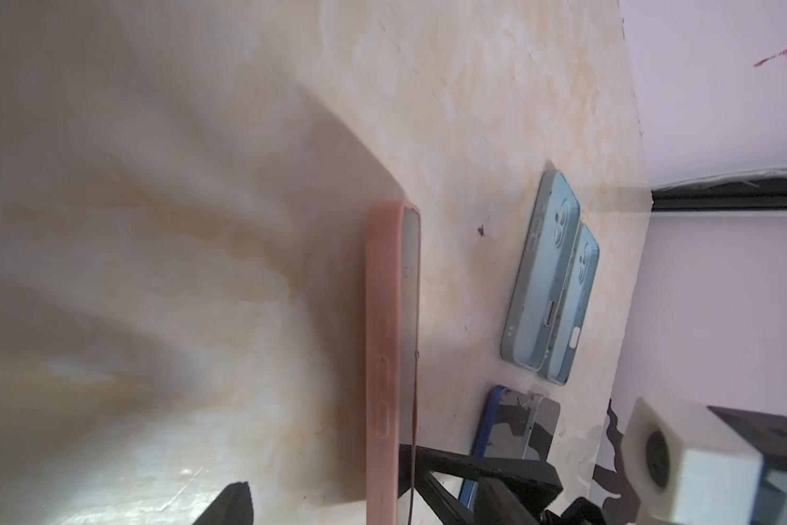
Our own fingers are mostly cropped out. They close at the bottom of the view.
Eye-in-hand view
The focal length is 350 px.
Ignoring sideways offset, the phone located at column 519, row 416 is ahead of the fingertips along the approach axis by 16.7 cm.
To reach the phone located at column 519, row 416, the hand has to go right.
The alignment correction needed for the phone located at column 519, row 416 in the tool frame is 13.6 cm to the right and 12.9 cm down.
